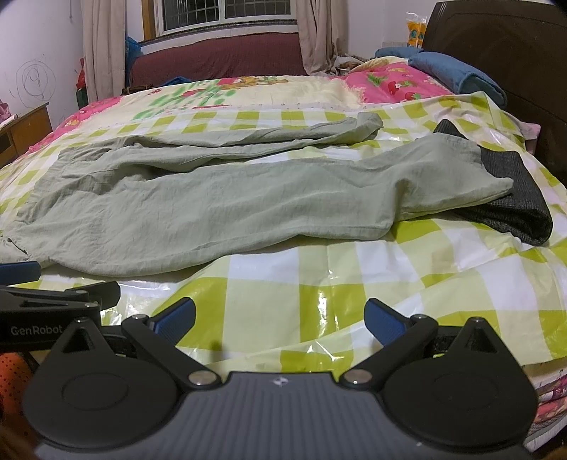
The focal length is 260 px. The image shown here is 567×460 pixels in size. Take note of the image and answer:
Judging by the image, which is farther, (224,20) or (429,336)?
(224,20)

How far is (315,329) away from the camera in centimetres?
19.2

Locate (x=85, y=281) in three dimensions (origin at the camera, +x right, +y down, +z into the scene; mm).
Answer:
(-196, 43, 208)

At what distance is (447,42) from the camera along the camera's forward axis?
832mm

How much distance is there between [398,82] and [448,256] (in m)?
0.756

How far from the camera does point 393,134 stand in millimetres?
506

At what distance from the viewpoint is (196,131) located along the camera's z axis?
52.2 cm

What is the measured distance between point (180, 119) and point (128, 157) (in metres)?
0.313

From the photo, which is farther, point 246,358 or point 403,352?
point 246,358

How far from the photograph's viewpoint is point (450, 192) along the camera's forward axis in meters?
0.277

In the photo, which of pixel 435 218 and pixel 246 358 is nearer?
pixel 246 358

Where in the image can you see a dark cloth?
(510, 209)

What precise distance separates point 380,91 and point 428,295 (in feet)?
2.652

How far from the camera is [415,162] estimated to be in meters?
0.297

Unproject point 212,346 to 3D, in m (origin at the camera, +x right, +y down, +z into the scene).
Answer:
(-0.050, 0.077, 0.175)

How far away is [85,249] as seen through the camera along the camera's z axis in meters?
0.230

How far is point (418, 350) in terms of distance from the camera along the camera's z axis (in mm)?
69

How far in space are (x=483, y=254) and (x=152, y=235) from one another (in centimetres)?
37.6
